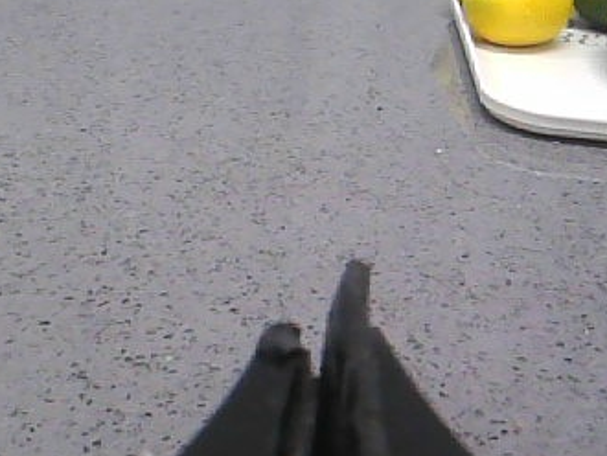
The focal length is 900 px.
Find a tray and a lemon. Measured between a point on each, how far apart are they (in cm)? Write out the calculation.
Tray: at (571, 87), depth ≈ 51.0 cm
Lemon: at (517, 0), depth ≈ 54.0 cm
Gap in the image plane ≈ 6.0 cm
Depth gap = 54.0 - 51.0 = 3.0 cm
Total distance = √(gap in the image plane² + depth gap²) = √(6.0² + 3.0²) = 6.7 cm
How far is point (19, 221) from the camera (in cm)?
31.2
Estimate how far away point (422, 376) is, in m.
0.255
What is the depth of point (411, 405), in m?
0.095
